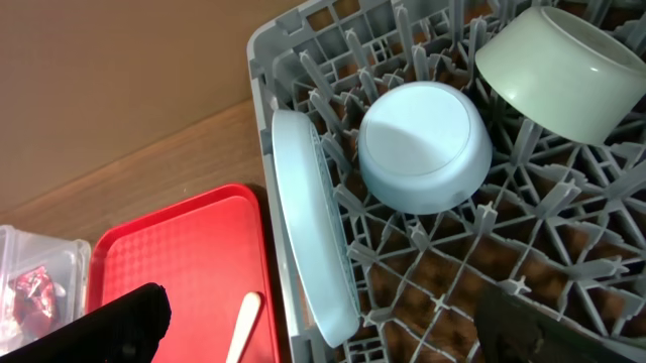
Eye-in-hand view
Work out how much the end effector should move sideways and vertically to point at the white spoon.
80 mm left and 213 mm down
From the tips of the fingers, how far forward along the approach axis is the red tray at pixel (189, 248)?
about 287 mm
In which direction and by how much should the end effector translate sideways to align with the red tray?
177 mm left
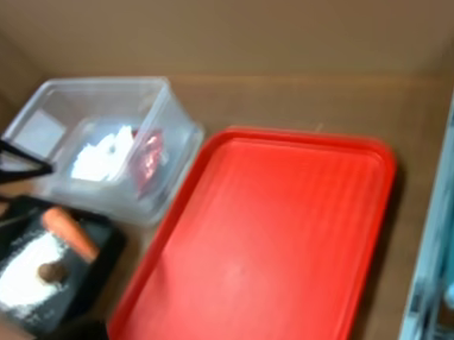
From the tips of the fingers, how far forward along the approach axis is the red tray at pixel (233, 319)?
about 279 mm
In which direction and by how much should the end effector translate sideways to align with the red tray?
64 mm left
